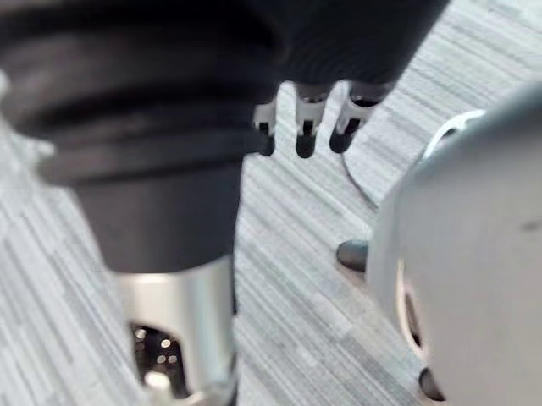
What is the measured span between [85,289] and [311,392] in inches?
27.04

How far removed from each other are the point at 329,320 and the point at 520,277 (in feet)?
1.706

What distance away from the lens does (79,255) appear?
773 millimetres

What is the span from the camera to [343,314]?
56.1 centimetres

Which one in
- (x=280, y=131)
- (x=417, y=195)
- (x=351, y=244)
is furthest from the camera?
(x=280, y=131)

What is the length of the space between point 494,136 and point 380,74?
0.063 metres

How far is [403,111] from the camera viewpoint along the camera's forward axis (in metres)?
0.595

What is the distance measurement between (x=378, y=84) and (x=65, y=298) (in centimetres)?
98.2

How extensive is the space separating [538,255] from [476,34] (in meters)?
0.753

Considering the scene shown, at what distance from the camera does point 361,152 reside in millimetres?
612

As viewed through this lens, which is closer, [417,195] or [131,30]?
[131,30]

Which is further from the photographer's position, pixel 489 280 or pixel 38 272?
pixel 38 272

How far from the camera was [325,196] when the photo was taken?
623mm

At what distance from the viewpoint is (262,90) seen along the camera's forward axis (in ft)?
0.197

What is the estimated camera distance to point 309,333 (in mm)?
578

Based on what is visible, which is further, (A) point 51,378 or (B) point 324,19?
(A) point 51,378

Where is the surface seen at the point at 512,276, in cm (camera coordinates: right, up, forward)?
(10.1, -2.6, 10.1)

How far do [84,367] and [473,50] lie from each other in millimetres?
1292

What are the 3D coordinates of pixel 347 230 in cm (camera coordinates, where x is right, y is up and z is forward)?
(19.2, -4.0, 59.0)

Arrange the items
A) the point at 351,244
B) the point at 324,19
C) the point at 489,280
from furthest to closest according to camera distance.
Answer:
the point at 351,244, the point at 489,280, the point at 324,19

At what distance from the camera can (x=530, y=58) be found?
1.724 feet

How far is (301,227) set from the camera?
2.067 feet

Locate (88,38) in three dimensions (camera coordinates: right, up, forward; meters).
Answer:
(-0.035, 0.035, 0.050)
